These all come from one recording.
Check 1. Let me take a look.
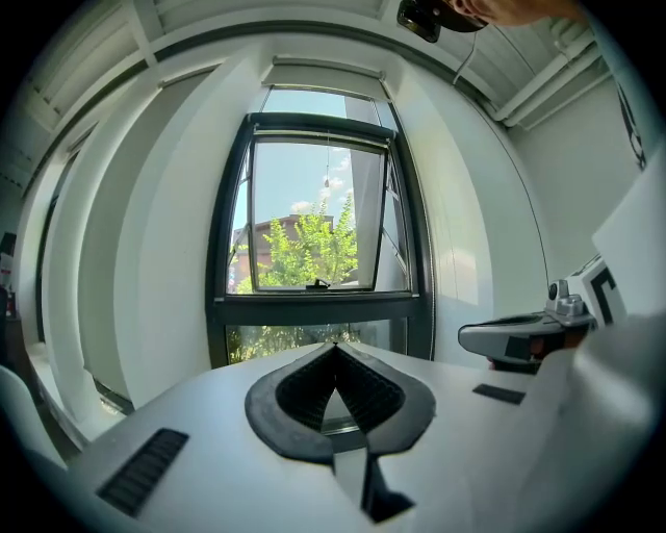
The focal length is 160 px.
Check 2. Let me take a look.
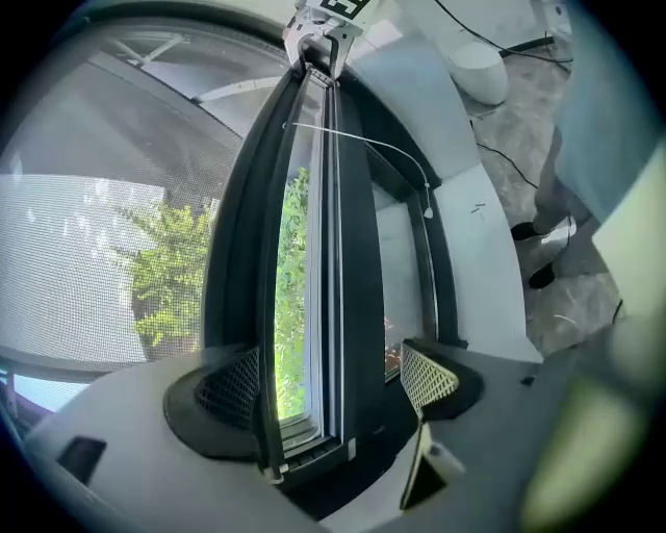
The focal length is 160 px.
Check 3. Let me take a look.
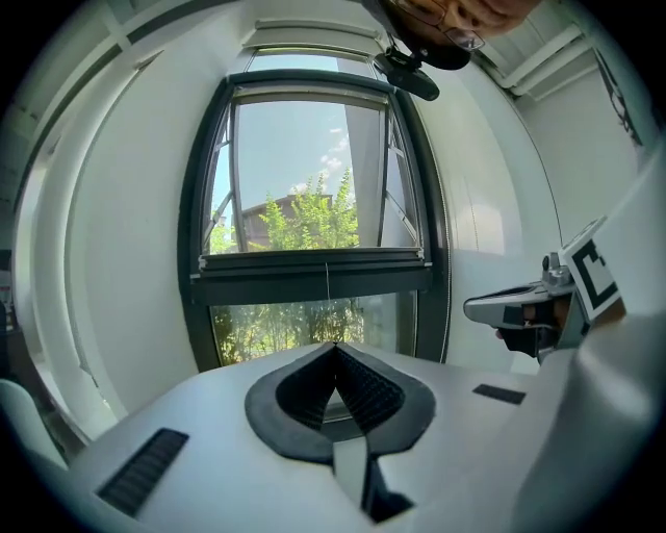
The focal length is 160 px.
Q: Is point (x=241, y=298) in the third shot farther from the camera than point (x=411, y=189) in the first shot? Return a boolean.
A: false
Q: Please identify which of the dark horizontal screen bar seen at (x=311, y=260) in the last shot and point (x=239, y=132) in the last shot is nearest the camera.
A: the dark horizontal screen bar seen at (x=311, y=260) in the last shot
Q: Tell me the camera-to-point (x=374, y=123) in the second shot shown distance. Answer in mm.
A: 405 mm
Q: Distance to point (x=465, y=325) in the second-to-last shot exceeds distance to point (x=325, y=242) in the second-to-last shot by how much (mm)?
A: 359 mm
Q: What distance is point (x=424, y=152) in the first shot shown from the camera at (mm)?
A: 536 mm
